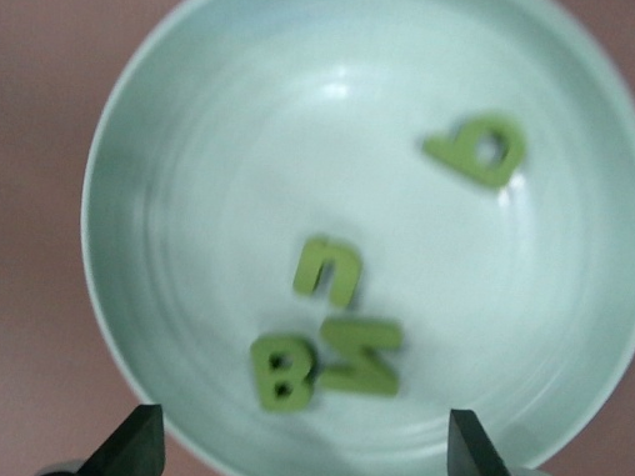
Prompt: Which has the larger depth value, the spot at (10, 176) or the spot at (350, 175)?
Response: The spot at (10, 176)

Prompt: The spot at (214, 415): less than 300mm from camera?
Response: Yes

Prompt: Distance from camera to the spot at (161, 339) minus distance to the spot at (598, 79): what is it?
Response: 45mm

